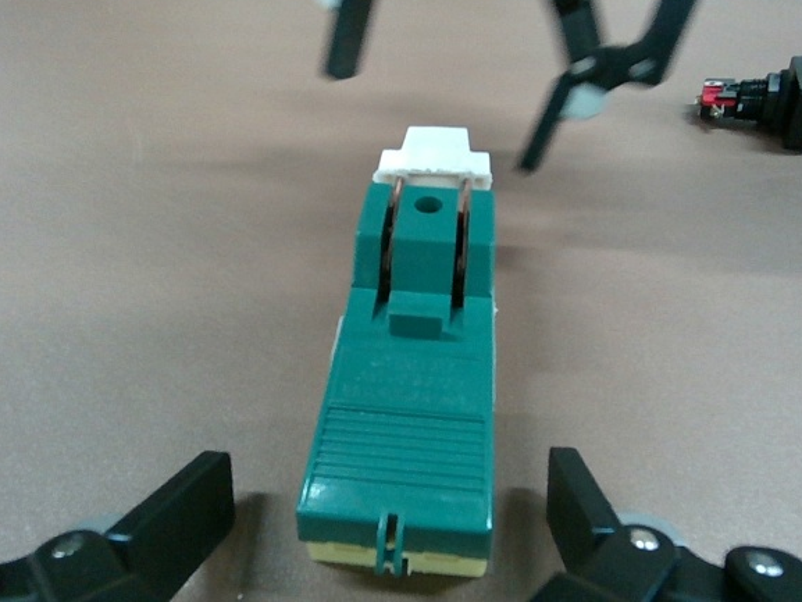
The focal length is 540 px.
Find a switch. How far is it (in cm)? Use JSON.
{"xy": [409, 381], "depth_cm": 13.7}
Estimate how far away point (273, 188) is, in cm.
25.3
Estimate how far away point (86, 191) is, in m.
0.248
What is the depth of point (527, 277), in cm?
21.2
